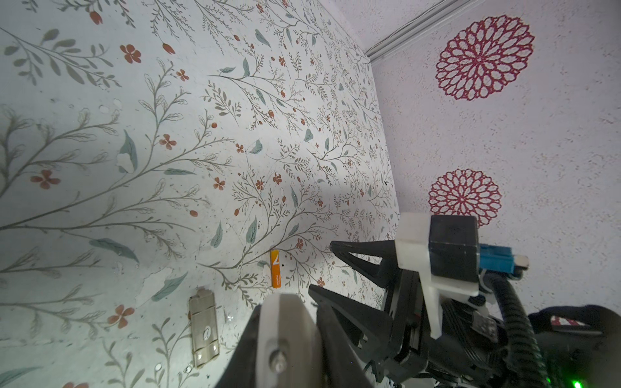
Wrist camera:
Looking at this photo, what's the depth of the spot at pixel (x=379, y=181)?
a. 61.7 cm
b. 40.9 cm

a

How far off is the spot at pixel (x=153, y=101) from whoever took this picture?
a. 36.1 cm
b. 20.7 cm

b

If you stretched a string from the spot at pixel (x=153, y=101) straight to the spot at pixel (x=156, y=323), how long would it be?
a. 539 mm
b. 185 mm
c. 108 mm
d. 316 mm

b

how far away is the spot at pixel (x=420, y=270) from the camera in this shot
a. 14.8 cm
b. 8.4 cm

a

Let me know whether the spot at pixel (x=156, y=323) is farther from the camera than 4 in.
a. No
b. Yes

b

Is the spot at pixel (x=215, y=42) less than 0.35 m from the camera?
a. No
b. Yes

b

